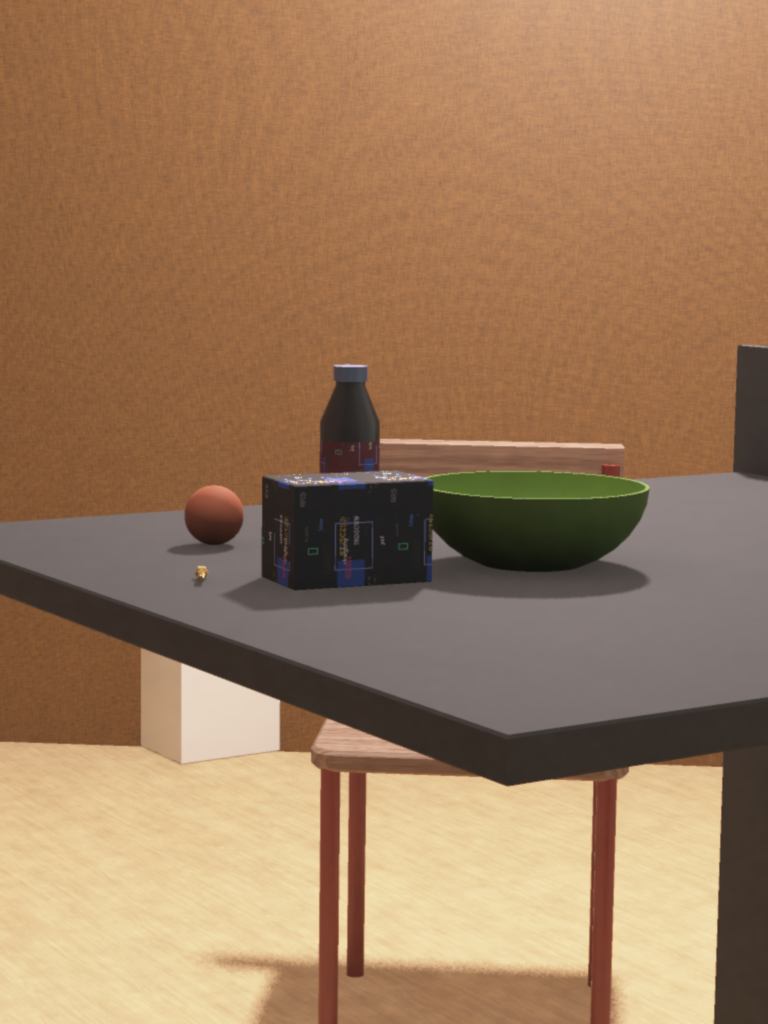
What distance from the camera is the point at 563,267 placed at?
4.644 meters

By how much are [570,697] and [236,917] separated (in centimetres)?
247.3

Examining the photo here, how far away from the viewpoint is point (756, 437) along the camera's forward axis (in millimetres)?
2499

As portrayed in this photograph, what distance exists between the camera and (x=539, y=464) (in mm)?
3281

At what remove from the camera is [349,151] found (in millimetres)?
4653

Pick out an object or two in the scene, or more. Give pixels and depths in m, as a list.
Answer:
- bowl (535, 521): 1.722 m

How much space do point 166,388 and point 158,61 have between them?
70.7 cm

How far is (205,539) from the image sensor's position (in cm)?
188.7

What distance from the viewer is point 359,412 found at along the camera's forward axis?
1.868 meters

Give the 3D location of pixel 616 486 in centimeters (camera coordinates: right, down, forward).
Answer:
(20.1, -2.2, 186.7)

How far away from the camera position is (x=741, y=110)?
456.8 centimetres

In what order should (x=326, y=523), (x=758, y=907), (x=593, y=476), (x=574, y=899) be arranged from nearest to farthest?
1. (x=326, y=523)
2. (x=593, y=476)
3. (x=758, y=907)
4. (x=574, y=899)

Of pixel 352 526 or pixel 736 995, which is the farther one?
pixel 736 995

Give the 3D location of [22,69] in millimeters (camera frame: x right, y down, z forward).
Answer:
(-786, -962, 4693)

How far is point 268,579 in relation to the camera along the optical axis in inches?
67.87

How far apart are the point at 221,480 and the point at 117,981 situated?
161.8 cm

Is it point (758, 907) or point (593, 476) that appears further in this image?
point (758, 907)

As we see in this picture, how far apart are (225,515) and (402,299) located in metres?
2.850
